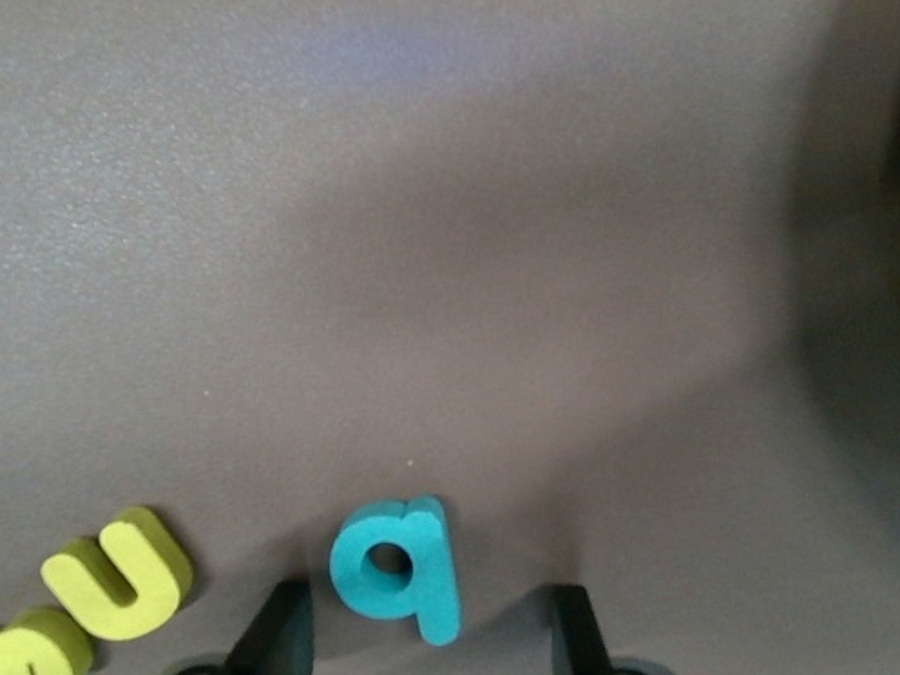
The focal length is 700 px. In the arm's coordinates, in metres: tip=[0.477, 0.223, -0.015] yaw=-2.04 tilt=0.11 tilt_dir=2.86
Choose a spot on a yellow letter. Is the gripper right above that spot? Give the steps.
Yellow letter: at (122, 589)
Going straight down, the gripper lands at: (436, 621)
Error right in the image ≈ -0.065 m
Error up in the image ≈ 0.016 m
Image right, in the arm's axes = (cos(yaw), sin(yaw)) = (cos(-2.04), sin(-2.04)) = (-0.452, -0.892)
Image up, in the arm's axes = (-sin(yaw), cos(yaw)) = (0.892, -0.452)
Move = error right × image right + error up × image up = -0.065 × (-0.452, -0.892) + 0.016 × (0.892, -0.452) = (0.044, 0.051) m
New position = tip + move = (0.477, 0.223) + (0.044, 0.051) = (0.521, 0.274) m
Distance to move = √(0.044² + 0.051²) = 0.067 m
Lined up (within 0.02 m)? 0.067 ≥ 0.02, so no
